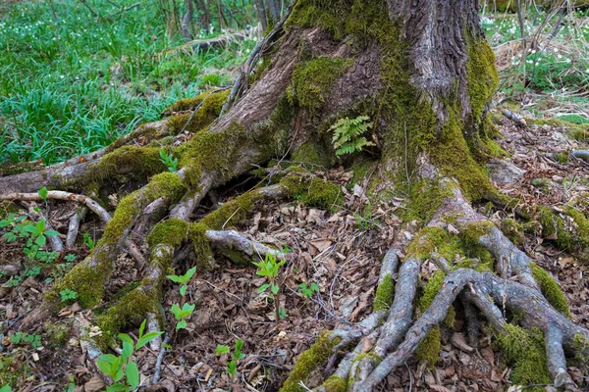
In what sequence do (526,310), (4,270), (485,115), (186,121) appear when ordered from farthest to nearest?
(186,121), (485,115), (4,270), (526,310)

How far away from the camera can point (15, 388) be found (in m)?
2.46

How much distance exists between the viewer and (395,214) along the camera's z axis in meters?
3.49

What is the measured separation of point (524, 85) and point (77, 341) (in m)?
7.06

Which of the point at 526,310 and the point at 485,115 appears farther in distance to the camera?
the point at 485,115

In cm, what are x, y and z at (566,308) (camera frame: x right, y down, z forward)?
(166, 69, 270)

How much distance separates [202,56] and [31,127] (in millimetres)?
3530

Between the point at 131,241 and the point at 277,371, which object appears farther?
the point at 131,241

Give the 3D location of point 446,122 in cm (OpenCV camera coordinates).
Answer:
(124, -61, 362)

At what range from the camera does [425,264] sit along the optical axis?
2.94 metres

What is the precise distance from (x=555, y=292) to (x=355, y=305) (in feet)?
4.04

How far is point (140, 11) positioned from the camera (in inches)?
425

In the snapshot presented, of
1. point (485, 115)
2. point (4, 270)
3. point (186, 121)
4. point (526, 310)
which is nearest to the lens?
point (526, 310)

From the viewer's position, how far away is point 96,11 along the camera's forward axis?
10680 mm

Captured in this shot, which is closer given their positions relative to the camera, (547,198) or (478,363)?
(478,363)

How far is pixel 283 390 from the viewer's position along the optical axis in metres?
2.42

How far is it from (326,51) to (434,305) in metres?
2.43

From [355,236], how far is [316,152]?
998 mm

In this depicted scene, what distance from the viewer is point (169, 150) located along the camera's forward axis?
405cm

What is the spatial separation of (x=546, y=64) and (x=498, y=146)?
4382mm

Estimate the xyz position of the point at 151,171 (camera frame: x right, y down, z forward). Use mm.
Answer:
(-1305, -229, 4047)

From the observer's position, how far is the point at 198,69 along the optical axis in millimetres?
7398

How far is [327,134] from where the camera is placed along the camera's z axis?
13.2 ft
